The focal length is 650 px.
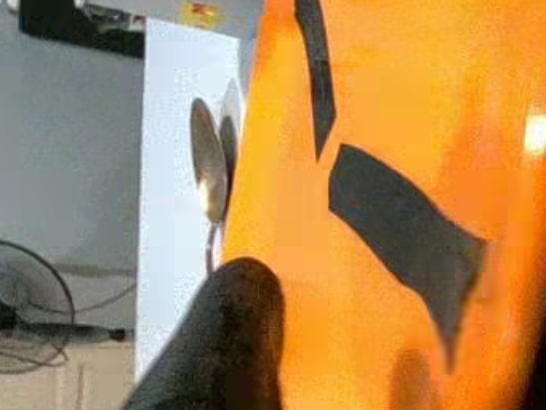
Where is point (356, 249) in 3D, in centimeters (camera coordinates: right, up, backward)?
(1.9, -1.0, -14.4)

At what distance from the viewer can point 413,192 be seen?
0.116 meters

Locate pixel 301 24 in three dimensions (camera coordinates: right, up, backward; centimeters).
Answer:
(1.0, 6.2, -23.0)

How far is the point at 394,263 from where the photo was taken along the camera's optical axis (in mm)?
121

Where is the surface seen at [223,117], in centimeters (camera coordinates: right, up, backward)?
(-2.6, 4.6, -35.5)

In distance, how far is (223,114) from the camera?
0.355 meters

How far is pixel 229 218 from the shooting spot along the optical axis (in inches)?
11.44

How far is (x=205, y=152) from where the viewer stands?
12.68 inches

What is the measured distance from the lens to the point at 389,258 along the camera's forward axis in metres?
0.124

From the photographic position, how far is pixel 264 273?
93mm

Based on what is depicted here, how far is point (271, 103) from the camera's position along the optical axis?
254 mm

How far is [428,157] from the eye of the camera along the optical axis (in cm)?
11.1
